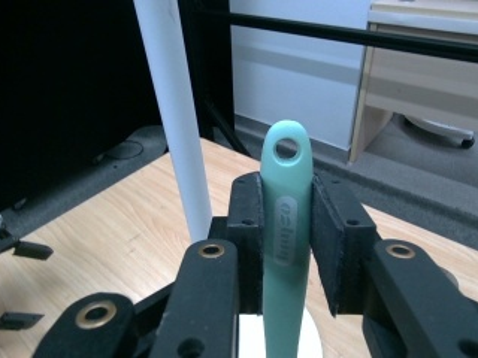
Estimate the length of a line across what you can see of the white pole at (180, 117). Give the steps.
Actual size ≈ 1.9 cm
Edge pixels: (161, 121), (195, 114)
Apparent size = √((195 − 161)² + (121 − 114)²) = 35 px
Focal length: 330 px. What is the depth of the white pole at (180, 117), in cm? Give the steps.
Depth = focal length × actual size ÷ apparent size = 330 × 1.9 ÷ 35 = 17.9 cm
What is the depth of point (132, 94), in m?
1.593
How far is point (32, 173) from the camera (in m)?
1.327
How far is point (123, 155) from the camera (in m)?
1.760
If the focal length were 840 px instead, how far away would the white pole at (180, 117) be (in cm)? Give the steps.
Depth = focal length × actual size ÷ apparent size = 840 × 1.9 ÷ 35 = 45.6 cm
